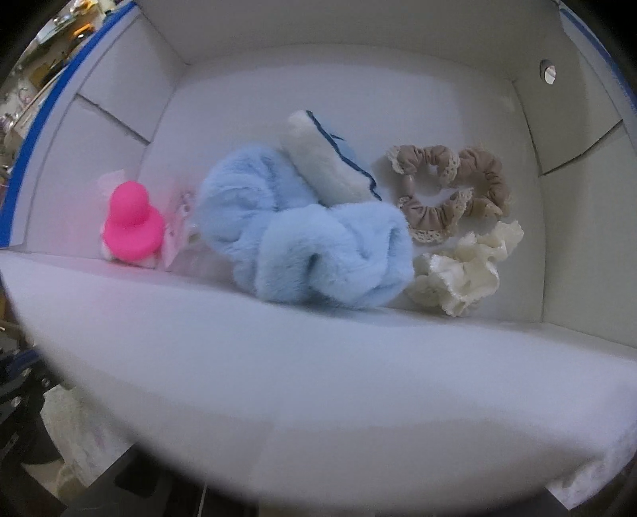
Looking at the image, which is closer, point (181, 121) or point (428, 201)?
point (428, 201)

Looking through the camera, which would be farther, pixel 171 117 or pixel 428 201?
pixel 171 117

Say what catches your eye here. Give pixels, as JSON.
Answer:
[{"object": "cream ruffled scrunchie", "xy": [466, 270]}]

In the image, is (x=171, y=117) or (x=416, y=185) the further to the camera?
(x=171, y=117)

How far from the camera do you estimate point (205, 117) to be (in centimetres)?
13.5

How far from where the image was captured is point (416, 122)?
0.379 feet

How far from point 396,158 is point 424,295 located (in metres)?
0.07

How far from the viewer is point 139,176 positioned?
13.7 centimetres

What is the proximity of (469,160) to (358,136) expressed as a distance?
6.3 centimetres

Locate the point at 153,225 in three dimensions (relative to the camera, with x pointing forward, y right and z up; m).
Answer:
(0.104, -0.084, 0.026)

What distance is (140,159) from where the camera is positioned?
5.26 inches

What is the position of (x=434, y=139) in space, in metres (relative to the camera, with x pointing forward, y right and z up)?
(0.114, 0.068, 0.079)

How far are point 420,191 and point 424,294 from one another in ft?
0.18

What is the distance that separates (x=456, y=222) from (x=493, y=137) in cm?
7.5

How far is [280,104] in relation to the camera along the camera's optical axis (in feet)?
0.41

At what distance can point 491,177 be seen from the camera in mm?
105

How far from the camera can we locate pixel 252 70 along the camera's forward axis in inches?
5.21

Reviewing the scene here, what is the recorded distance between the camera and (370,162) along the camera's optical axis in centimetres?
11.9
